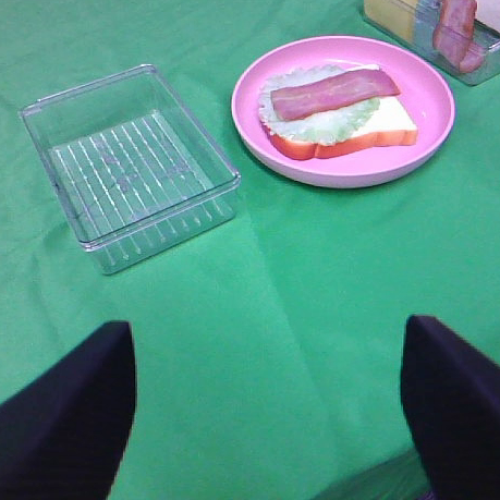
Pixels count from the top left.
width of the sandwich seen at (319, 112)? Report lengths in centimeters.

Best guess: 13.5 centimeters.

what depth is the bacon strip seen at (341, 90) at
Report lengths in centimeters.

52.1 centimeters, roughly.

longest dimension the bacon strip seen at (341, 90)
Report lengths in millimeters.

It's about 125 millimeters long.

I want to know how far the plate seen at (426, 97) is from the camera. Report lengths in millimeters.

The plate seen at (426, 97) sits about 535 millimeters away.

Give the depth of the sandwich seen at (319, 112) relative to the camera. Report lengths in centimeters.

Estimated at 50.8 centimeters.

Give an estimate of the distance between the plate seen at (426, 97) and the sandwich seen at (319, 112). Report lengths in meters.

The distance is about 0.114 meters.

